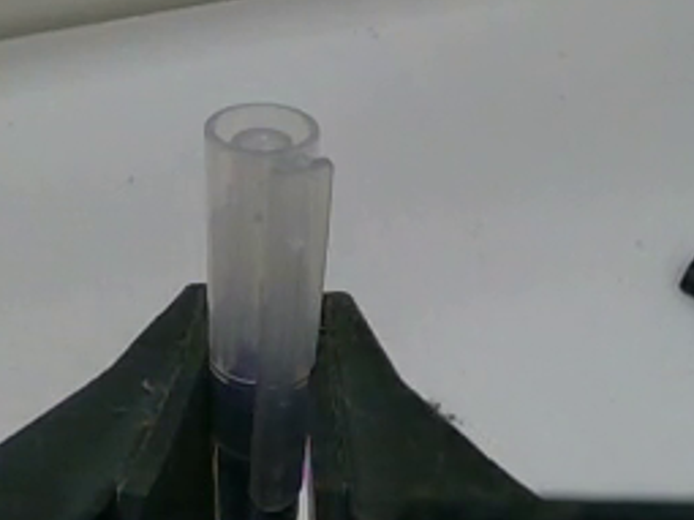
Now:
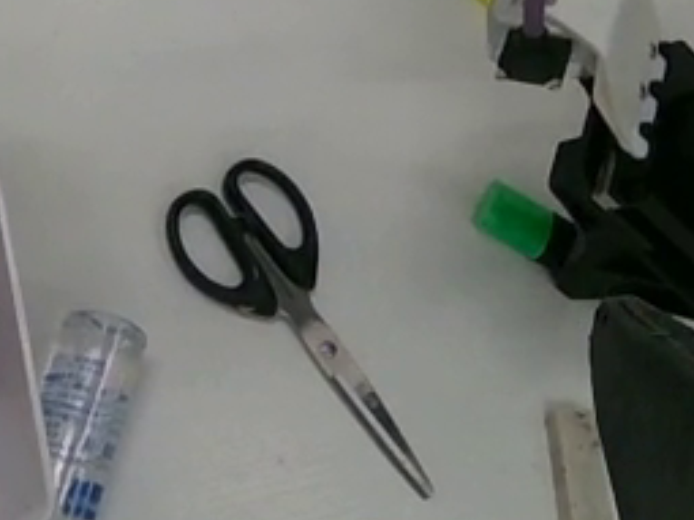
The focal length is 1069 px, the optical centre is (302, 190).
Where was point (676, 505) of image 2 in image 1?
on the gripper
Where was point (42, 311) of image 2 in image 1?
out of view
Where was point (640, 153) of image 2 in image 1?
out of view
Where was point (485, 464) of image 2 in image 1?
out of view
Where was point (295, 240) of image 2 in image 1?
out of view
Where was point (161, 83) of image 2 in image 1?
out of view
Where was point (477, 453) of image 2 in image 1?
out of view
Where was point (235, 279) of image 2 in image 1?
out of view
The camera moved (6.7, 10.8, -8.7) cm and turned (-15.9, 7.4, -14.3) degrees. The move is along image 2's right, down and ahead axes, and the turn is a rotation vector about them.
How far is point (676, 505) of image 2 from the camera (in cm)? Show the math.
Same point in image 1: it moves with the camera, so can't triangulate
Estimated depth ≈ 11.5 cm
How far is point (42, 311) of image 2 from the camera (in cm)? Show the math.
Same point in image 1: out of view, so can't triangulate
Estimated depth ≈ 40.3 cm
